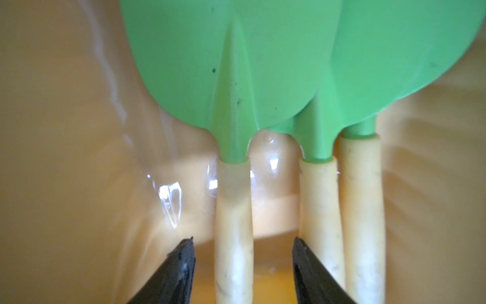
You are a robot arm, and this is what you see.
[request] Scanning this photo from bottom to top, which do you reach first, the yellow handle seen at <230, 284> or the lime-green shovel seen at <231, 61>?
[reply] The yellow handle.
[request] Tearing strips off a print of this image starting at its top, which of the lime-green shovel seen at <231, 61> or the yellow handle seen at <230, 284> is torn away first?
[reply] The lime-green shovel.
